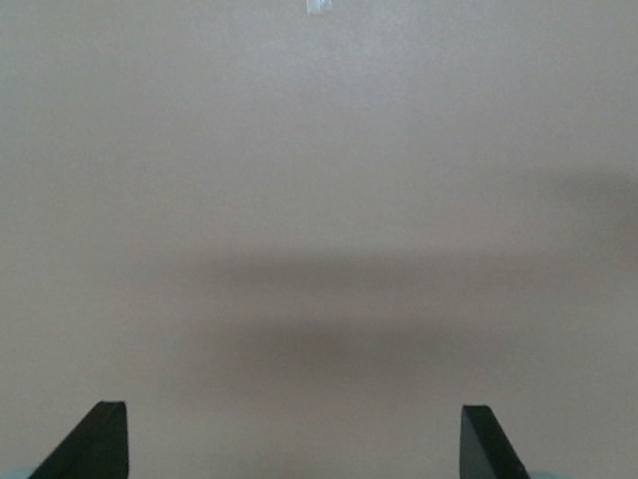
What is the depth value of the spot at x=399, y=462?
1: 1.197 m
2: 2.317 m
3: 0.319 m
4: 0.618 m
Answer:
4: 0.618 m
What is the depth value of the spot at x=514, y=396?
1: 0.596 m
2: 0.296 m
Answer:
1: 0.596 m
What is the depth value of the spot at x=272, y=22?
1: 0.538 m
2: 1.027 m
Answer:
1: 0.538 m
What is the depth value of the spot at x=337, y=0?
1: 1.688 m
2: 0.530 m
3: 0.946 m
Answer:
2: 0.530 m
What is the depth value of the spot at x=222, y=127?
1: 1.101 m
2: 0.561 m
3: 0.400 m
4: 0.785 m
Answer:
2: 0.561 m
What is the depth value of the spot at x=514, y=121?
1: 1.088 m
2: 0.542 m
Answer:
2: 0.542 m
What depth does the camera see the spot at x=235, y=9 at?
1: 0.879 m
2: 0.328 m
3: 0.537 m
4: 0.201 m
Answer:
3: 0.537 m
How far off is the spot at x=337, y=0 from the spot at x=272, y=22?
1: 0.007 m
2: 0.031 m
3: 0.014 m
4: 0.067 m
Answer:
4: 0.067 m
